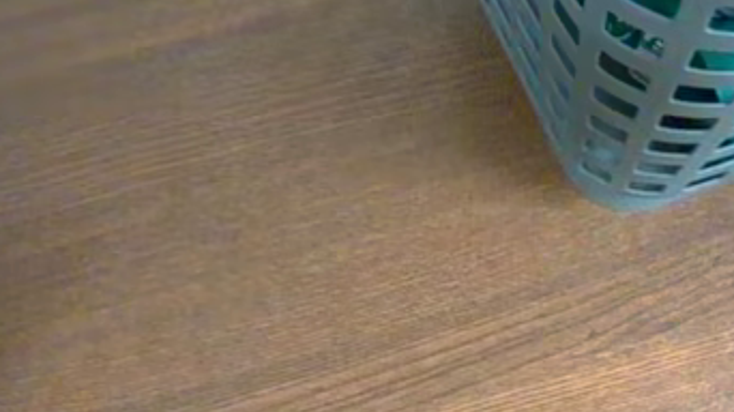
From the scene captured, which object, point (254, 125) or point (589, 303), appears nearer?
point (589, 303)

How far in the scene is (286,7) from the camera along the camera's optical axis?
47.1 centimetres

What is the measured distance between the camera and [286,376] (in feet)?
1.19

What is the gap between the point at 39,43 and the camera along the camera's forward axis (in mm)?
484

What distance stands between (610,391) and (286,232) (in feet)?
0.63

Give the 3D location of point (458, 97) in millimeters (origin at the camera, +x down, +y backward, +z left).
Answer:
(-66, -423, -56)

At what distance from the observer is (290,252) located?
1.286ft

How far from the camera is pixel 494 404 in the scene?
0.34 metres

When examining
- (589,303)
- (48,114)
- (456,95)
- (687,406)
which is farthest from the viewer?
(48,114)

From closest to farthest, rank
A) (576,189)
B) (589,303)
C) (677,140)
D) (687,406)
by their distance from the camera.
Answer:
(677,140), (687,406), (589,303), (576,189)

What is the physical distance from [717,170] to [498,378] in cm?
14.5

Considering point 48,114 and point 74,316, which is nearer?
point 74,316

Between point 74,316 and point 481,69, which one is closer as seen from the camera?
point 74,316

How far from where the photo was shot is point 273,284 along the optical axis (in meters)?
0.39

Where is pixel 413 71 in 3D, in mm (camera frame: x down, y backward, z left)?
(-83, -436, -29)

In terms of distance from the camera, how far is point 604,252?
36.9 cm

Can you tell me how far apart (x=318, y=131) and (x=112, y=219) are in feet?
0.43

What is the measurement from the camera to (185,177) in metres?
0.42

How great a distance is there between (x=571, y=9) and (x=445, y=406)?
198 mm

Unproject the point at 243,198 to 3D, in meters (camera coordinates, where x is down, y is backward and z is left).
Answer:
(-0.004, -0.411, 0.071)

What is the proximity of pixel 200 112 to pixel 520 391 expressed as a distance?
0.25 meters

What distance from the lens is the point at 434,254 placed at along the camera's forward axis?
38.1 centimetres

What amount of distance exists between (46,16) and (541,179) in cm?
35.4
